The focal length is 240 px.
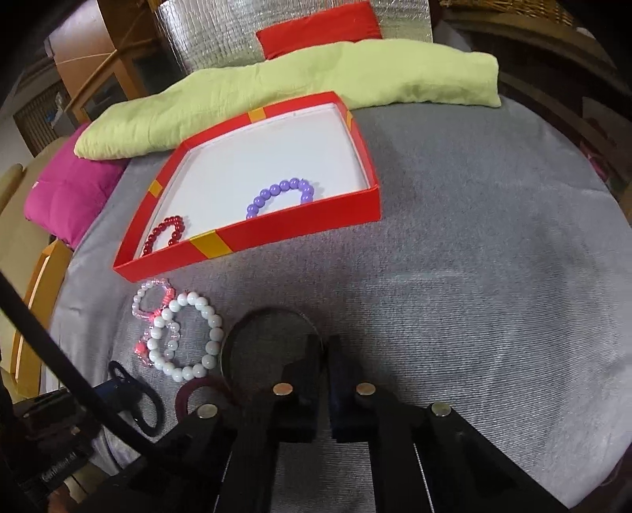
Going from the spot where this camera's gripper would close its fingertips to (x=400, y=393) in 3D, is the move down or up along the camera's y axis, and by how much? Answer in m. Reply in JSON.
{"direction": "down", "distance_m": 0.023}

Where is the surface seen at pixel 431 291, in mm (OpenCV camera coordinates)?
(66, 8, 134)

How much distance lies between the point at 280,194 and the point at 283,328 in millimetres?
120

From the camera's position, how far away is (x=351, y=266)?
15.4 cm

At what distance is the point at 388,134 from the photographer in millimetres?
238

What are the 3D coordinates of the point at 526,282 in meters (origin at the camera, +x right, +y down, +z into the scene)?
(0.140, 0.003, 0.120)

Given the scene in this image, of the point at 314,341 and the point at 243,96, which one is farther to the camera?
the point at 243,96

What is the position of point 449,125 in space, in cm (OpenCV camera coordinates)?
(17.0, -20.0, 23.8)

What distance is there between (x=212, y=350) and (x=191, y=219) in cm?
15.2

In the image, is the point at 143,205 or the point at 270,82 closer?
the point at 143,205

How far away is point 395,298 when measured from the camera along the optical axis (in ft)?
0.448

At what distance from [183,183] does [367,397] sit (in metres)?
0.335

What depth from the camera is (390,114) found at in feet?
0.887

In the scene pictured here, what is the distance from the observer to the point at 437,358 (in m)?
0.114

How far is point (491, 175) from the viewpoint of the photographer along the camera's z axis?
17.8 centimetres

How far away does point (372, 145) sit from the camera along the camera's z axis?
0.227 meters

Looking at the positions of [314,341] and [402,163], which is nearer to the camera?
[314,341]

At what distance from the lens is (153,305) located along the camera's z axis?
17.8cm

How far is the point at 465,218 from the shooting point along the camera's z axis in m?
0.156

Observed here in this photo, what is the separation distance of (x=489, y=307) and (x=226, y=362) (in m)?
0.164

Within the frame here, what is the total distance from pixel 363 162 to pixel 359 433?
0.197 m

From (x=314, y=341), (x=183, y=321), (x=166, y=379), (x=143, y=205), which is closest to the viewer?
(x=314, y=341)

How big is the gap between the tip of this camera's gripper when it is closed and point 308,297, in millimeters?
32

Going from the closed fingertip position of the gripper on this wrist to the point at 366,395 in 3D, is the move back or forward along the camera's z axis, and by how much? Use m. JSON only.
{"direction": "back", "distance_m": 0.055}

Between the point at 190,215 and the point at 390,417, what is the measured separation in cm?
25.5

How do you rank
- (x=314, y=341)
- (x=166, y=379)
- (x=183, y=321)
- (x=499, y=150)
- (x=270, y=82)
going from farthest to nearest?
(x=270, y=82), (x=499, y=150), (x=183, y=321), (x=166, y=379), (x=314, y=341)

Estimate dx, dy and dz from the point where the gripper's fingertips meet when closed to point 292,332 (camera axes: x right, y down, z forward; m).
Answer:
(-0.017, -0.004, 0.010)
